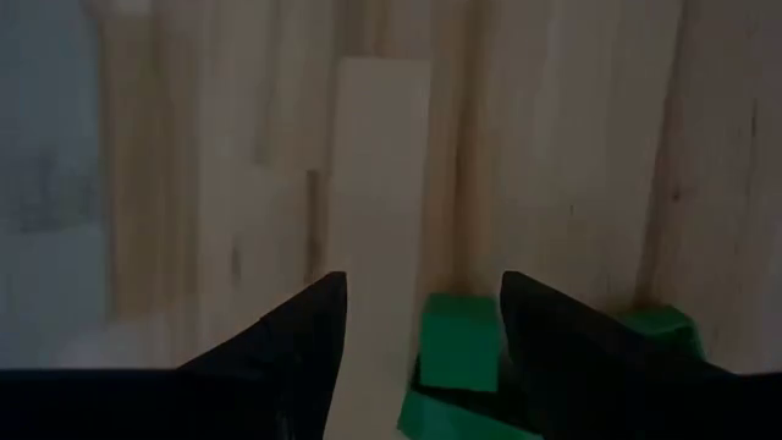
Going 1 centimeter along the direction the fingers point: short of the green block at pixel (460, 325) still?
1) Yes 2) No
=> 1
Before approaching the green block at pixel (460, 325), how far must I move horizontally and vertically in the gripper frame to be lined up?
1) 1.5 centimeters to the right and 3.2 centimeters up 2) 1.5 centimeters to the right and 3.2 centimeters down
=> 2
